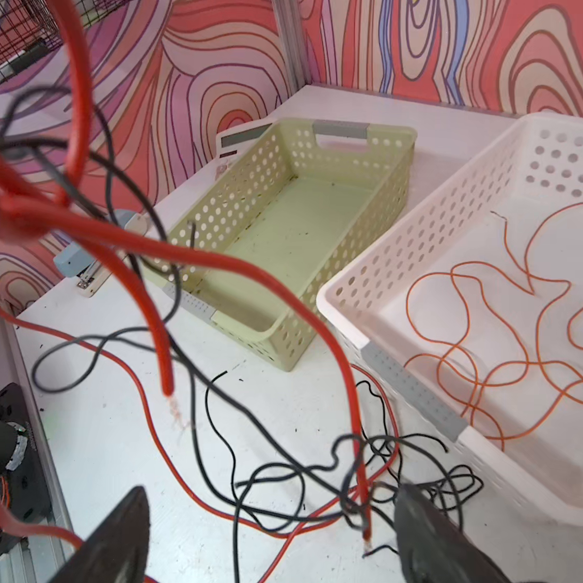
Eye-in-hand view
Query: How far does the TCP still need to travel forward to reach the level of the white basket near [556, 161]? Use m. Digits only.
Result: 0.304
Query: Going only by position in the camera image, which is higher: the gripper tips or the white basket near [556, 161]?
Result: the white basket near [556, 161]
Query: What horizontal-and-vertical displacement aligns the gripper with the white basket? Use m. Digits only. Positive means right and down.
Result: [+0.294, -0.052]
